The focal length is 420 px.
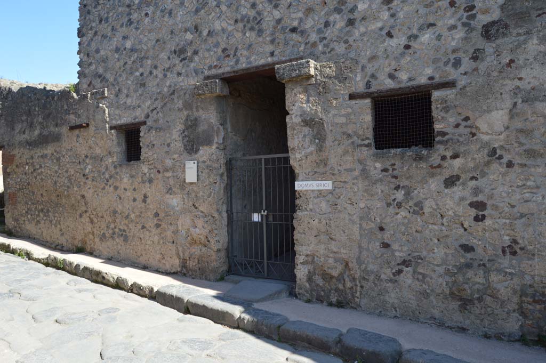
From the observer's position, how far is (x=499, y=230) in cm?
397

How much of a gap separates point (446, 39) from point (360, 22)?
98cm

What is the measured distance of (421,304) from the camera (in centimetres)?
431

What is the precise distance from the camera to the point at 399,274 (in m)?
4.44

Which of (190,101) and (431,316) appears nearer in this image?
(431,316)

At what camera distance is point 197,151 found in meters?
6.09

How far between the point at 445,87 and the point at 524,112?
759 mm

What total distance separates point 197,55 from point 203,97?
634mm

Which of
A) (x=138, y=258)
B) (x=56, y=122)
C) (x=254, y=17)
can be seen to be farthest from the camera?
(x=56, y=122)

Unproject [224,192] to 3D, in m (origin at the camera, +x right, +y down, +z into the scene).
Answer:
(-0.71, 0.15, 6.05)

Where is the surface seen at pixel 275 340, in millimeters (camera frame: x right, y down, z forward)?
(24, 1567, 4105)

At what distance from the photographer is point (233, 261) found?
6133mm

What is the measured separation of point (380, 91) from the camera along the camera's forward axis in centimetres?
457

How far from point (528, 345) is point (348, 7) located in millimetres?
3899

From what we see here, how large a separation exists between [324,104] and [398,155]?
1.07m

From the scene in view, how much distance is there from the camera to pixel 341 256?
4797mm

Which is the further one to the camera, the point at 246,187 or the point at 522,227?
the point at 246,187

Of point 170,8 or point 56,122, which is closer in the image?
point 170,8

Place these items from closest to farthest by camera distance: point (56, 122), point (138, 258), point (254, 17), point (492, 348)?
point (492, 348) → point (254, 17) → point (138, 258) → point (56, 122)

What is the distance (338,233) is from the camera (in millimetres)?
4816

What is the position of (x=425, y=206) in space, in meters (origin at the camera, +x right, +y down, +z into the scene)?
(1.59, 0.26, 4.32)

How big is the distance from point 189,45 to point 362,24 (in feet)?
8.81

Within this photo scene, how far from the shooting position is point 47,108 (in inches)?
337
